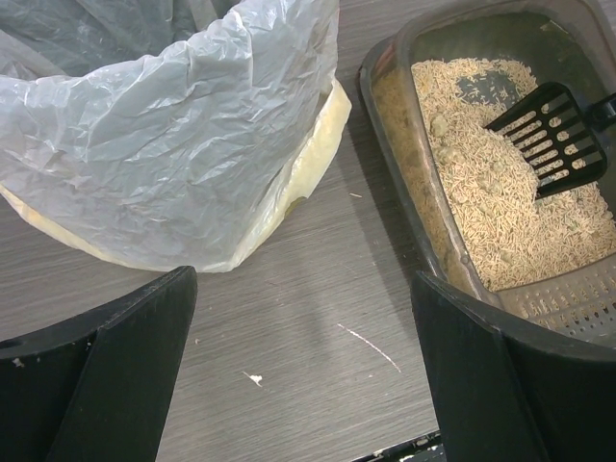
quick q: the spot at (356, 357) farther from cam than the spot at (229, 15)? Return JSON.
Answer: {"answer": true}
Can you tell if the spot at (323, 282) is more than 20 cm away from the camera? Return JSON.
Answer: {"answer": true}
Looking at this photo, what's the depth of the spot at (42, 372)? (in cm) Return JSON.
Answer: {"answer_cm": 6.3}
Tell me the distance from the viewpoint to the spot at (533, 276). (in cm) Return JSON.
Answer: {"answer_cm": 39.5}
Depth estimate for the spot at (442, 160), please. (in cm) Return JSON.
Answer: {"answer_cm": 41.3}
